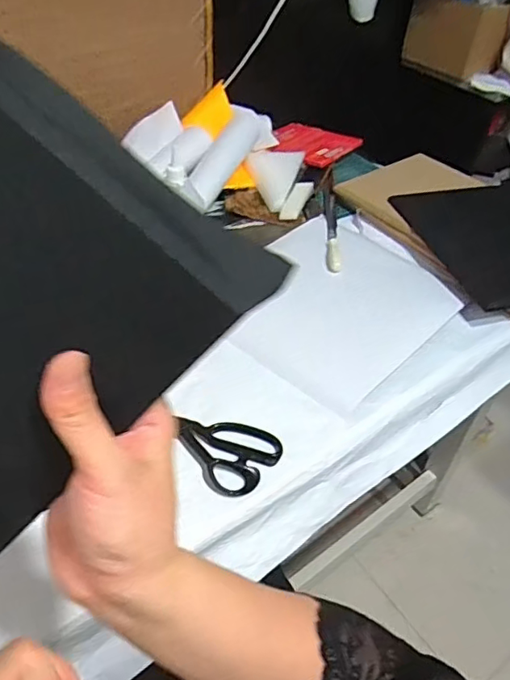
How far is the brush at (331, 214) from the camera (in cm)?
93.9
